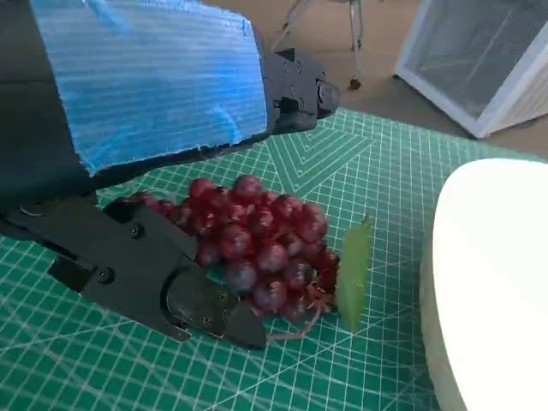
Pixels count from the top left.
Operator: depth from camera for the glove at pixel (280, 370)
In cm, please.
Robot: The camera can't see the glove from here.
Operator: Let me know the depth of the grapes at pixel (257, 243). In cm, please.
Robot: ~18.1 cm
